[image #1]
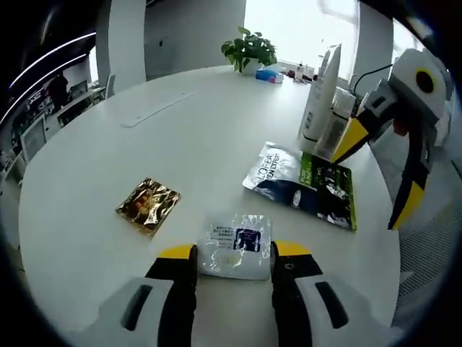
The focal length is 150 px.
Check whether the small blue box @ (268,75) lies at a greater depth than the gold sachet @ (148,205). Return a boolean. true
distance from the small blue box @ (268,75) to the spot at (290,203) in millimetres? 807
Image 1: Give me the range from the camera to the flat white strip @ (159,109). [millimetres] 352
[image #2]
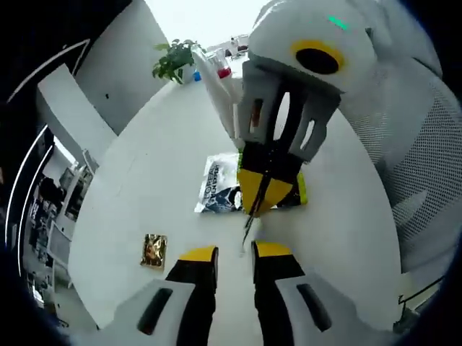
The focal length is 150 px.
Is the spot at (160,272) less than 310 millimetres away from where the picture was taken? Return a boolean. true
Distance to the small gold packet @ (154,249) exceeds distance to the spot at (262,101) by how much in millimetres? 108
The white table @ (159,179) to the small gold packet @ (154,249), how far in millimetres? 161
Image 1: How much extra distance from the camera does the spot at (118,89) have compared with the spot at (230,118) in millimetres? 1371
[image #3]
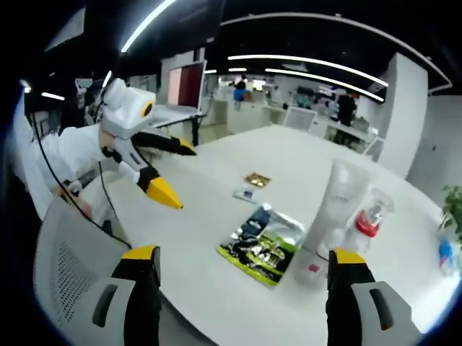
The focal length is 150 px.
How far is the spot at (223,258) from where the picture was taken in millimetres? 233
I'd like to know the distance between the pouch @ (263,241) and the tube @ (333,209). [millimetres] 145
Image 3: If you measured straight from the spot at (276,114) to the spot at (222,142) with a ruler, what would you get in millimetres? 2200
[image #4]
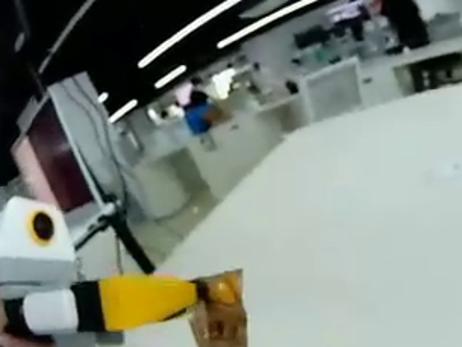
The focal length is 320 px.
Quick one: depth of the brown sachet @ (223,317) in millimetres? 122
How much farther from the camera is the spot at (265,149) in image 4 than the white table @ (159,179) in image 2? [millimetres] 2236
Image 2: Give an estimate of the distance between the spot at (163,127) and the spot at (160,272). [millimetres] 469
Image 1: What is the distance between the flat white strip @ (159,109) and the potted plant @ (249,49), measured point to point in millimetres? 738
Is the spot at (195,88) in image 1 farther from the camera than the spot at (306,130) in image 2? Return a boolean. true
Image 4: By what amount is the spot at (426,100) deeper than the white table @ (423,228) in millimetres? 432
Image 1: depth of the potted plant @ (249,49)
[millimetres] 703
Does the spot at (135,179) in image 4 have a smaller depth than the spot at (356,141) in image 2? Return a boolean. false
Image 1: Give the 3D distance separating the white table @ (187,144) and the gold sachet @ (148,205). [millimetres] 119
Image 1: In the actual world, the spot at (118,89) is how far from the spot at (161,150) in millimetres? 2695
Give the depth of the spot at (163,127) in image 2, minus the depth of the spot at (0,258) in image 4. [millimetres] 332
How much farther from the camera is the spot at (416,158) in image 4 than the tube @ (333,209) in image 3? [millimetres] 286
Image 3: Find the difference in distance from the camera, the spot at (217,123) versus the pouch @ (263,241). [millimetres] 3167
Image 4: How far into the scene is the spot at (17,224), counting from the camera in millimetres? 185
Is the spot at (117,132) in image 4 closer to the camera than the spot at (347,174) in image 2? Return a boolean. false
